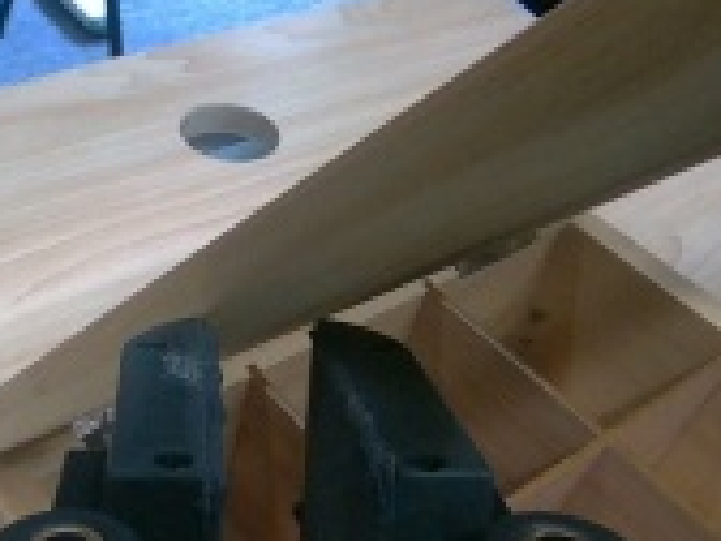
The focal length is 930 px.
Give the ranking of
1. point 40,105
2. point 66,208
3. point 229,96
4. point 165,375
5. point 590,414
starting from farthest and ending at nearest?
point 229,96
point 40,105
point 66,208
point 590,414
point 165,375

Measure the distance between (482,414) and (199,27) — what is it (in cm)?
158.9

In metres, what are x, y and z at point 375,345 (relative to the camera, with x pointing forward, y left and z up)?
(0.102, -0.001, -0.008)

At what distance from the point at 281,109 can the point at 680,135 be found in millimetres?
425

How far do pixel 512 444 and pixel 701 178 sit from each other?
0.942 feet

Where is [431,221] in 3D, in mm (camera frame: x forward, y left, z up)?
(95, -6, 5)

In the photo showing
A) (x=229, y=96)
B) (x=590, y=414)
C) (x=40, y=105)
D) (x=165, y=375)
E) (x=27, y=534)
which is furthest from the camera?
(x=229, y=96)

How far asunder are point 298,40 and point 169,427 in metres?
0.496

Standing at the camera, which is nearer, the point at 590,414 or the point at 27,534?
the point at 27,534

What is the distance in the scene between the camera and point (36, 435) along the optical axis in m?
0.205

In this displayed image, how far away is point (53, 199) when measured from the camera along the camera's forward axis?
40.5 cm

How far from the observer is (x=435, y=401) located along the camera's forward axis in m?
0.090

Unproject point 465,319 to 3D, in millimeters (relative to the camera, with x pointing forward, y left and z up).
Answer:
(290, -30, -15)

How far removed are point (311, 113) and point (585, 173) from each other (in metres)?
0.420

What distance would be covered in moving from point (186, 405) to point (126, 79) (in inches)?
17.07

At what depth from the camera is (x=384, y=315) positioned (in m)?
0.290

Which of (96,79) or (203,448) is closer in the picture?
(203,448)

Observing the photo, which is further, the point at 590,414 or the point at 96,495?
the point at 590,414

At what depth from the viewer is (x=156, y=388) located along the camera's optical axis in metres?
0.088

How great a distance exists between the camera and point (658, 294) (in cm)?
32.4

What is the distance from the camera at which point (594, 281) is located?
338mm

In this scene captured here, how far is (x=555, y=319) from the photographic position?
0.353m

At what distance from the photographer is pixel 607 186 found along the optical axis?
88 millimetres
